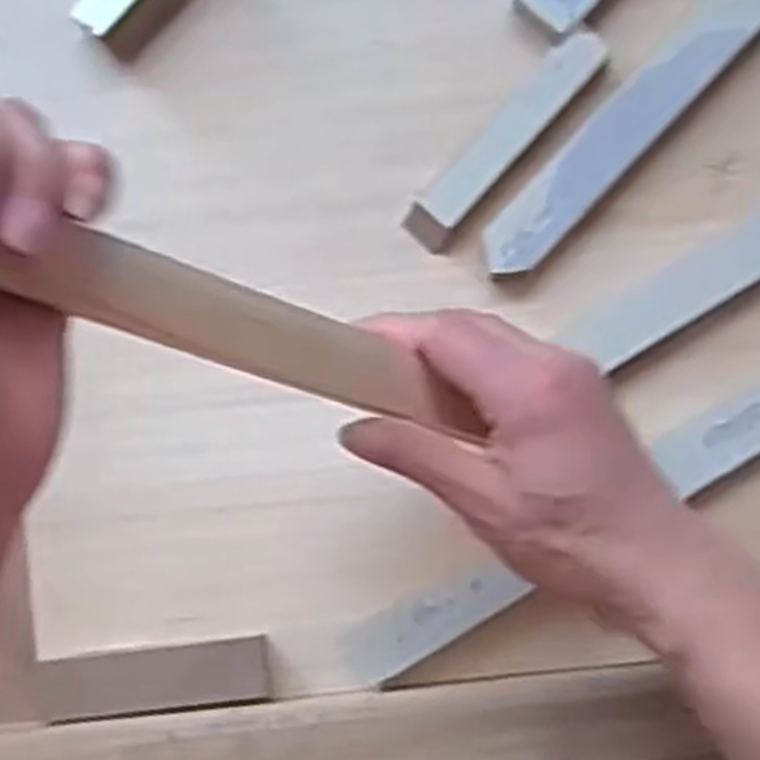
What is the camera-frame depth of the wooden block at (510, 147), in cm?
56.5
